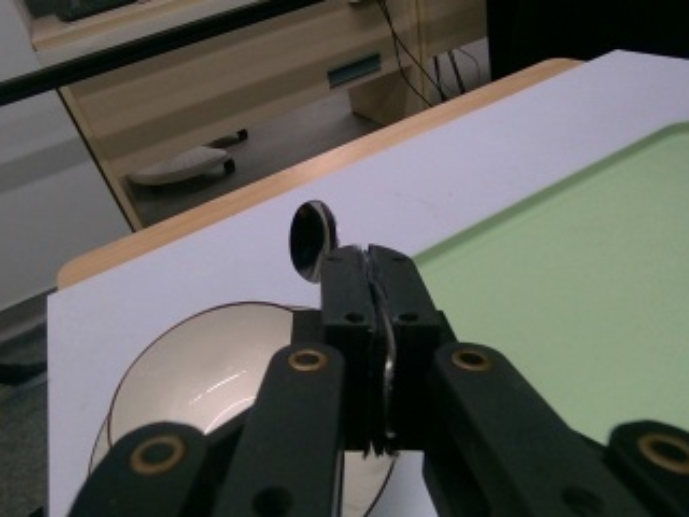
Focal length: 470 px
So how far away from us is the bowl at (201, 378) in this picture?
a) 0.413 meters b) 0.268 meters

b

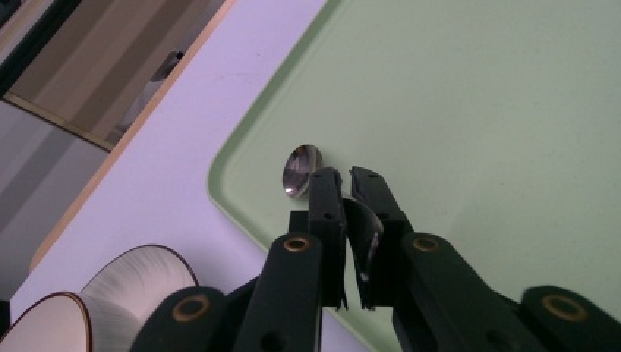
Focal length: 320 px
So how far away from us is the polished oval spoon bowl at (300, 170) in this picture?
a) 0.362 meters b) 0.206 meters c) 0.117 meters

b

